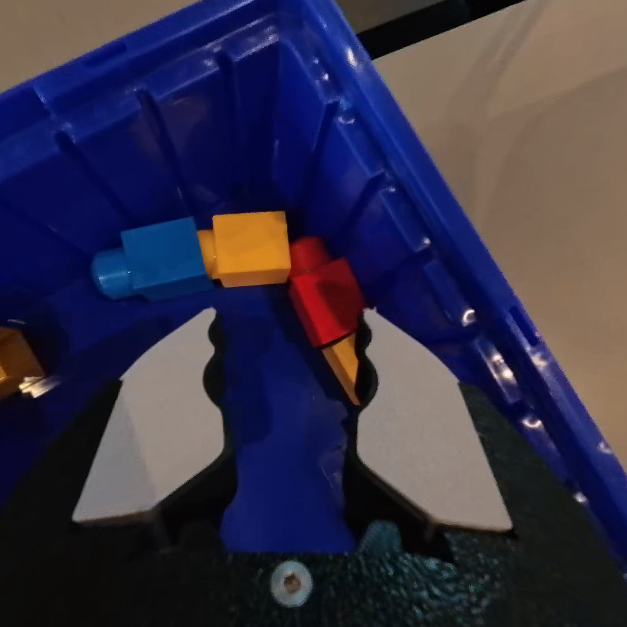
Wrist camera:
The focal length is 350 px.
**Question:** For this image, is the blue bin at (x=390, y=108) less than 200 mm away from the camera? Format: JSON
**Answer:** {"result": true}

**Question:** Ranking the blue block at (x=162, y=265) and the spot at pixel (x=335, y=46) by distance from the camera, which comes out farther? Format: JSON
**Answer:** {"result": "blue block at (x=162, y=265)"}

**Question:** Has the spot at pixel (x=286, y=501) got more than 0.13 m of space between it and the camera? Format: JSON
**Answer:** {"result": true}

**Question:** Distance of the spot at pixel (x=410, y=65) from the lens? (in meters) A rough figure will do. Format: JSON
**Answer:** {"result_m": 0.25}

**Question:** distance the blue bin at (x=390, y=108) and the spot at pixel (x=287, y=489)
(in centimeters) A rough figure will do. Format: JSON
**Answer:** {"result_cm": 19}

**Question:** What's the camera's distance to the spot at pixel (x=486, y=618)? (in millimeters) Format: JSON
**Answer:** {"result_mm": 46}

